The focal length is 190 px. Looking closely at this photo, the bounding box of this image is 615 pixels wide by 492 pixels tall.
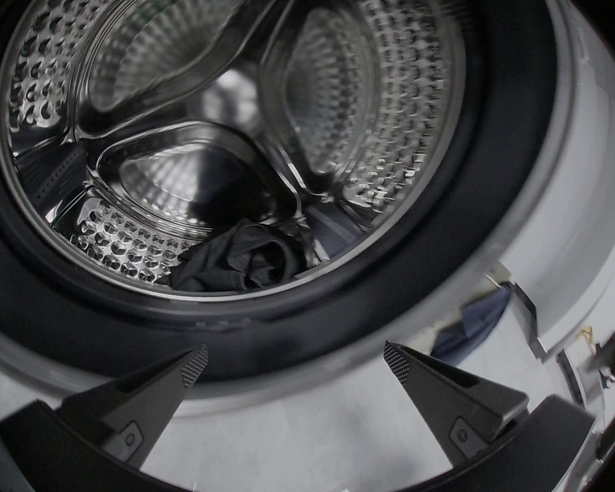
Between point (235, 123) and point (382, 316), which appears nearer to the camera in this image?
point (382, 316)

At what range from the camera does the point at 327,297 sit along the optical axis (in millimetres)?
167

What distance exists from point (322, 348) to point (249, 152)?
0.295 meters

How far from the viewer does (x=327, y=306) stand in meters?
0.162

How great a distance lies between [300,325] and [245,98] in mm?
302

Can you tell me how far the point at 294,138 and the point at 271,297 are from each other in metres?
0.260

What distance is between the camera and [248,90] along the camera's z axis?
8.44 inches

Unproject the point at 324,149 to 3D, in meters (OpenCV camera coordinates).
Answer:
(0.034, -0.181, 0.331)

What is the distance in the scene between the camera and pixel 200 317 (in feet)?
0.445

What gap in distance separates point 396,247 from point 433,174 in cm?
7.2

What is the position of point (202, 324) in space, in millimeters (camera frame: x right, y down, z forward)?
(-87, 66, 135)

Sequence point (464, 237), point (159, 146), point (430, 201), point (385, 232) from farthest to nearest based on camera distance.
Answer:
1. point (159, 146)
2. point (385, 232)
3. point (430, 201)
4. point (464, 237)

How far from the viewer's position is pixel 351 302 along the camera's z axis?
0.158 meters

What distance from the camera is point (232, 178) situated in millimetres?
303

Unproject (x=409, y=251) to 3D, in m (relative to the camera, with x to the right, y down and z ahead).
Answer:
(0.087, 0.005, 0.151)

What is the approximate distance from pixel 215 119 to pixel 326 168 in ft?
0.715

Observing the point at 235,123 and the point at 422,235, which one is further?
the point at 235,123

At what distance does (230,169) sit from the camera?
0.292 meters

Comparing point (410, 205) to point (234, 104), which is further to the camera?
point (234, 104)

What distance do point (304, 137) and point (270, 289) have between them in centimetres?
26.3

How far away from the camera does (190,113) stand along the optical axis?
20.6cm

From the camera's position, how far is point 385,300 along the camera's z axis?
145mm

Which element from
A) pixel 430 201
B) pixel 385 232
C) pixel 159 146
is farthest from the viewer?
pixel 159 146
